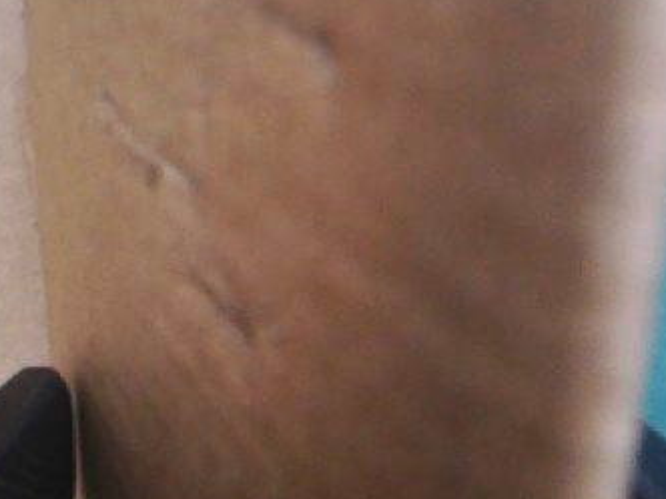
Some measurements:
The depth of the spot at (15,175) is 144 mm.
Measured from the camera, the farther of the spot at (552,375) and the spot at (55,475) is the spot at (55,475).
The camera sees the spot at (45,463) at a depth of 110 mm.
